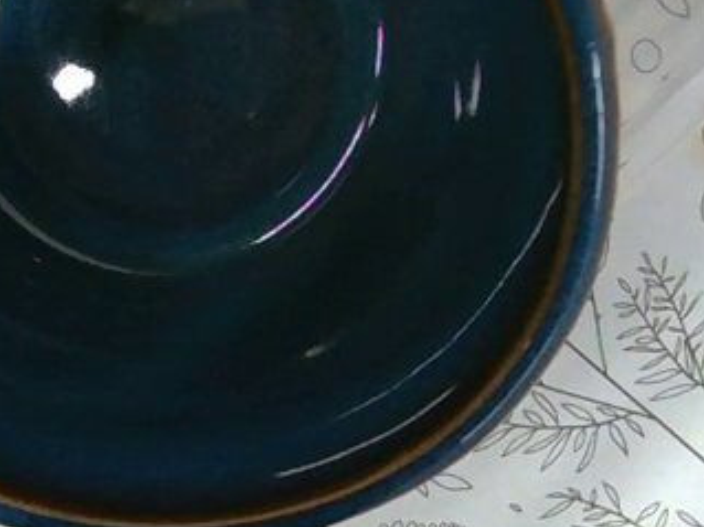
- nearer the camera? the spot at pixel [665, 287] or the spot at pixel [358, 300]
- The spot at pixel [358, 300].
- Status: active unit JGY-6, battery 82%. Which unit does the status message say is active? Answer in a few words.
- Unit JGY-6.
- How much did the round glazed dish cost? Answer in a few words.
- Can't tell from the photo.
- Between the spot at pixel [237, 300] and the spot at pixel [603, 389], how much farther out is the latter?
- Approximately 8.7 cm.
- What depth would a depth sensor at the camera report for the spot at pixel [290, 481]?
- Approximately 10.2 cm.
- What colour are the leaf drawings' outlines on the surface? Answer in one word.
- Black
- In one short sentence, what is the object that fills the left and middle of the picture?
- It is a shiny, glazed round dish, like a bowl.
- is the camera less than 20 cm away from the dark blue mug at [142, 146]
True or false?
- True.
